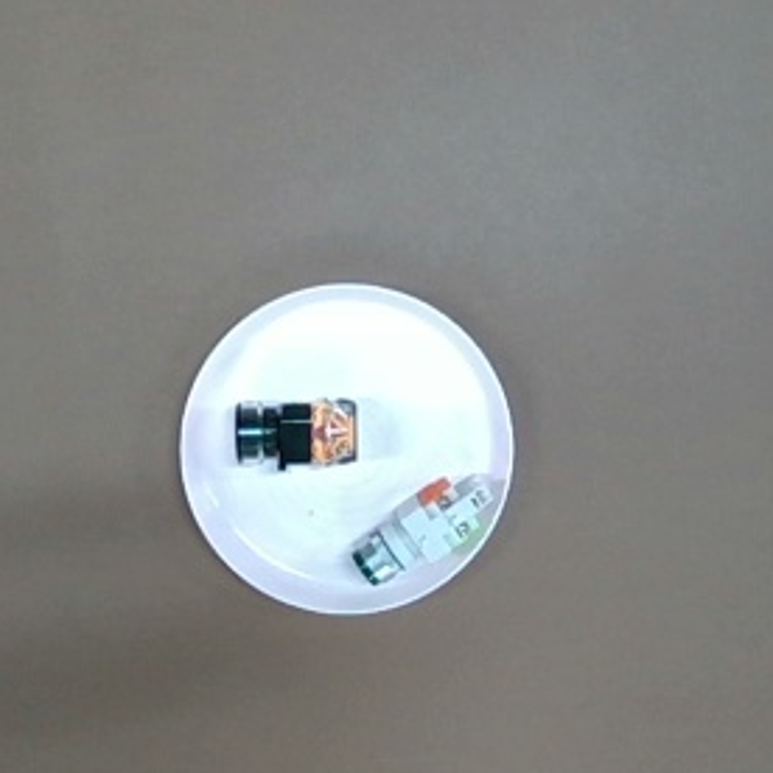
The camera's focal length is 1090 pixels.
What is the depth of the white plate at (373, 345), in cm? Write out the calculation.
Physical span ~ 18.5 cm
Edge pixels: (180, 449), (511, 449)
Span in pixels = 511 - 180 = 331 px
Depth = focal length * physical span / span in pixels = 1090 * 18.5 / 331 = 60.9 cm
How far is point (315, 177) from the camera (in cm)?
60.4
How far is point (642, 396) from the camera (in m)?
0.618
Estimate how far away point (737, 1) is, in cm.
59.2
